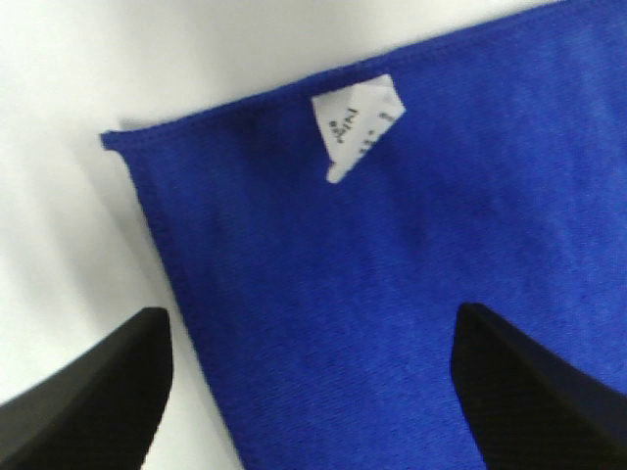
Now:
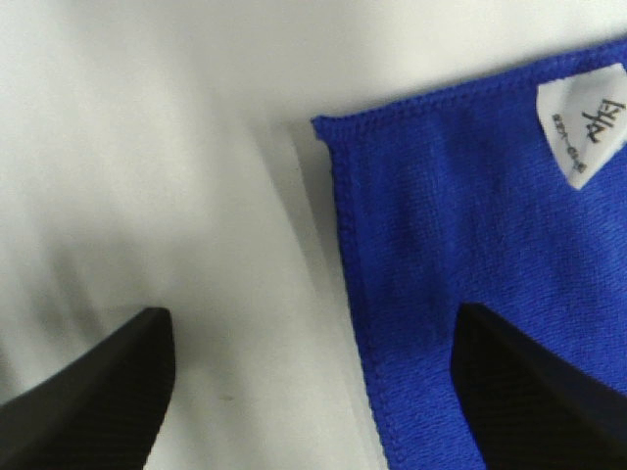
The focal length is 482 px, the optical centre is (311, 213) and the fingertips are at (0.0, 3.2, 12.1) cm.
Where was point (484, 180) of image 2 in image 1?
[282, 179]
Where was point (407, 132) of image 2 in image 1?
[204, 141]
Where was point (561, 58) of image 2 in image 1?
[329, 73]
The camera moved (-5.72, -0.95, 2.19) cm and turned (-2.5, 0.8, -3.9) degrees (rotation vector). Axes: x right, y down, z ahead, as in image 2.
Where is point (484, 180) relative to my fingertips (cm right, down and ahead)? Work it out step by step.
In image 1: (282, 179)
Lens distortion: small
With the camera's turn undone = (282, 179) rotated by (2.5, -0.8, 3.9) degrees = (278, 156)
Parallax in x = 278 - 484 = -206 px
Pixels from centre = 278 - 311 = -33 px
Depth = (focal length * move right - pixels from centre * move ahead) / parallax = (482 * (-5.72) - (-33) * 2.19) / (-206) = (-2757.04 - (-72.27)) / (-206) = -2684.77 / (-206) = 13.0 cm
Right of the camera = (x - centre x) * depth / focal length = (484 - 311) * 13.0 / 482 = 4.7 cm
Down from the camera = (y - centre y) * depth / focal length = (180 - 213) * 13.0 / 482 = -0.9 cm
Offset = (right, down, depth) - fingertips = (4.7, -0.9, 13.0) - (0.0, 3.2, 12.1) = (4.7, -4.1, 0.9) cm
Would the fingertips close on that exact spot? no
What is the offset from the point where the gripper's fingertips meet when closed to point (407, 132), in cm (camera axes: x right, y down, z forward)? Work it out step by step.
In image 1: (204, 141)
Lens distortion: small
With the camera's turn undone = (204, 141) rotated by (2.5, -0.8, 3.9) degrees = (202, 112)
Parallax in x = 202 - 407 = -205 px
Pixels from centre = 202 - 311 = -109 px
Depth = (focal length * move right - pixels from centre * move ahead) / parallax = (482 * (-5.72) - (-109) * 2.19) / (-205) = (-2757.04 - (-238.71)) / (-205) = -2518.33 / (-205) = 12.3 cm
Right of the camera = (x - centre x) * depth / focal length = (407 - 311) * 12.3 / 482 = 2.4 cm
Down from the camera = (y - centre y) * depth / focal length = (132 - 213) * 12.3 / 482 = -2.1 cm
Offset = (right, down, depth) - fingertips = (2.4, -2.1, 12.3) - (0.0, 3.2, 12.1) = (2.4, -5.3, 0.2) cm
Would the fingertips close on that exact spot? no
